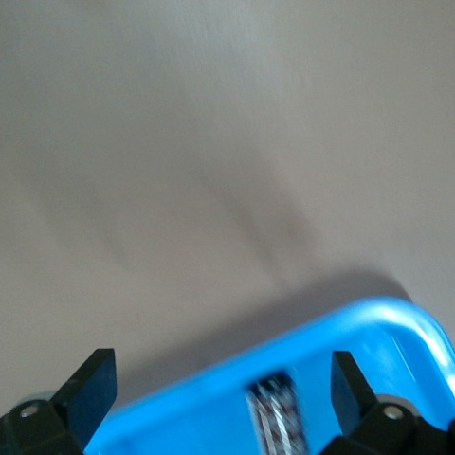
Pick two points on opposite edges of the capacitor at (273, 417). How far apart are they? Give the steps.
True size ≈ 2.8 cm
Endpoints: (253, 422), (300, 411)
Size in pixels = √((300 − 253)² + (422 − 411)²) = 48 px
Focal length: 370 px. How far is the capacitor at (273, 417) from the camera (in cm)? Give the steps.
Distance = focal length × true size / size in pixels = 370 × 2.8 / 48 = 21.6 cm
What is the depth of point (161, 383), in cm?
24.7
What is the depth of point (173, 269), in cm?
23.9
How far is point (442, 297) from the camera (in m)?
0.219
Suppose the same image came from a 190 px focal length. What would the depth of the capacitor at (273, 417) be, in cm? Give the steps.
Distance = focal length × true size / size in pixels = 190 × 2.8 / 48 = 11.1 cm
